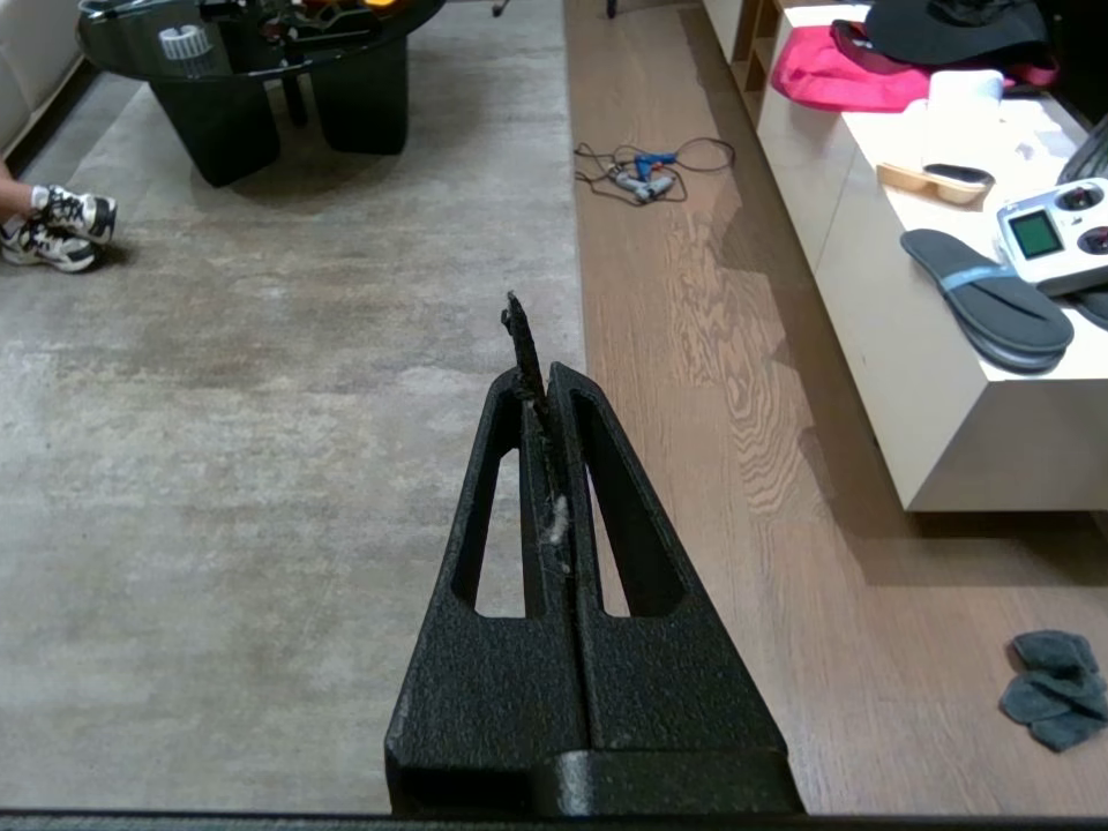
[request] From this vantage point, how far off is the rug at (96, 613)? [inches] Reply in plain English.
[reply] The camera sees the rug at (96, 613) at a depth of 48.5 in.
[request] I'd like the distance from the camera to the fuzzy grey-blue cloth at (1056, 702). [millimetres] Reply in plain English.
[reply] The camera is separated from the fuzzy grey-blue cloth at (1056, 702) by 1019 mm.
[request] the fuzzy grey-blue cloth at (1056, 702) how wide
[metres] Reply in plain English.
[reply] For the fuzzy grey-blue cloth at (1056, 702), the width is 0.132 m.
